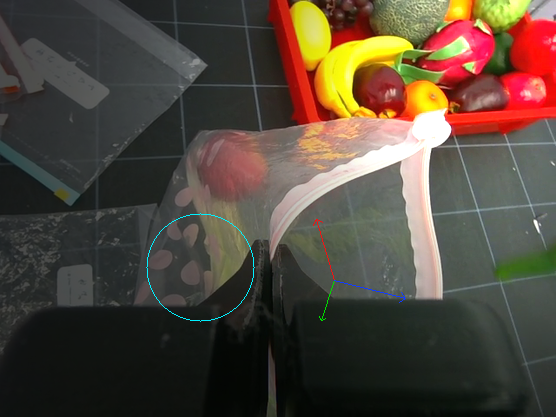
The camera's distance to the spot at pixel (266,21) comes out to 52.9 cm.
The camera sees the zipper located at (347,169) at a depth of 14.3 cm.
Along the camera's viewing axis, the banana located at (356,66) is 45.8 cm out.
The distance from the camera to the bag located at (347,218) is 21.5 cm.
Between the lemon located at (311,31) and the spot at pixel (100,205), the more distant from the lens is the lemon located at (311,31).
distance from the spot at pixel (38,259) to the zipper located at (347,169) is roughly 36.5 cm
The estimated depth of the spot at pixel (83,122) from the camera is 41.7 cm.
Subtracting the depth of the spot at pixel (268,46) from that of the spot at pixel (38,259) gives -15.5 cm.
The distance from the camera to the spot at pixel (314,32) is 45.8 cm.
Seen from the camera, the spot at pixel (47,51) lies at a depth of 43.3 cm.
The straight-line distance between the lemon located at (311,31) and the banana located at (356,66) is 7.7 cm.
